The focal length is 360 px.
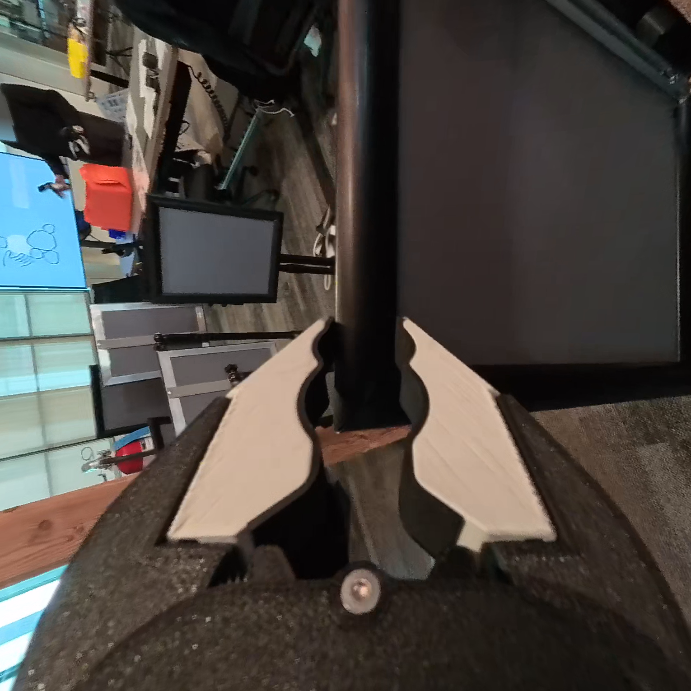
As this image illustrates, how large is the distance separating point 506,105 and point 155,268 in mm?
866

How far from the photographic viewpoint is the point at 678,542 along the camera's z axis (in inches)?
38.51

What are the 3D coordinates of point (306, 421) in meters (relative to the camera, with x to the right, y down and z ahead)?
(-0.009, 0.018, 0.086)

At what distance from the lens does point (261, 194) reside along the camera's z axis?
255.3 centimetres

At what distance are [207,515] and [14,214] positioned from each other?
220.52 inches

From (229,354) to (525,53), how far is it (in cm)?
92.5

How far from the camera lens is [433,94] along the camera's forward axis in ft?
0.528

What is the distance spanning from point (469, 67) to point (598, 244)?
5.12 inches

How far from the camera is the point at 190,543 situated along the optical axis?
6.2 cm

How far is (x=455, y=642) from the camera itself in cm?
4.5

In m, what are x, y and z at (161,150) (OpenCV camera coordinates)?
(-1.191, -1.264, 2.496)

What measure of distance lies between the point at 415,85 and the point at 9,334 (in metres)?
6.573

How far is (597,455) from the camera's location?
3.703 ft

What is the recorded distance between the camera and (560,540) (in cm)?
5.9

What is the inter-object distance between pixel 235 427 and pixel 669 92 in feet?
1.224

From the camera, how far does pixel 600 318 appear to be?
0.220 meters

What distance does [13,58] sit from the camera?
16.508ft

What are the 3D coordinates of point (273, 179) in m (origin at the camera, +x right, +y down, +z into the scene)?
(-0.503, -1.161, 2.640)
